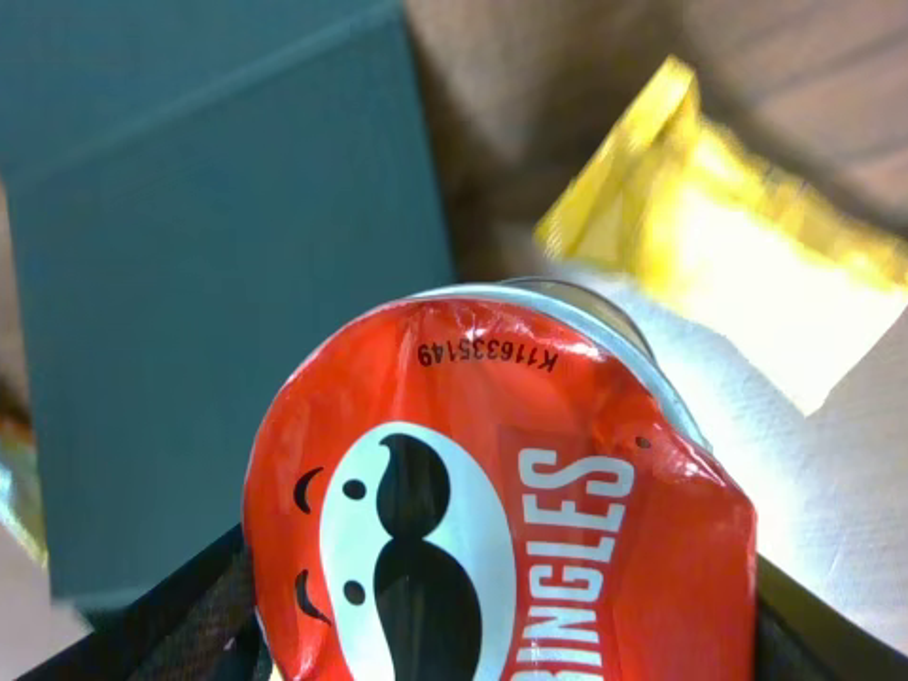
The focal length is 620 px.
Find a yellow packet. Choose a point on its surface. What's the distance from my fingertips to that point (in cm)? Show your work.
Where the fingertips would meet: pixel (464, 563), depth ≈ 9.5 cm
Yellow packet: pixel (680, 210), depth ≈ 18.0 cm
Forward = object depth - fingertip depth = 18.0 - 9.5 = 8.5 cm
Right of the fingertips ≈ 6.3 cm
Down from the fingertips ≈ -7.2 cm
Distance = sqrt(forward^2 + right^2 + down^2) = sqrt(8.5^2 + 6.3^2 + (-7.2)^2) = 12.8 cm
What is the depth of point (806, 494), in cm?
24.1
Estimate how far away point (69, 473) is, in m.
0.25
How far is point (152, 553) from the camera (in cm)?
22.8
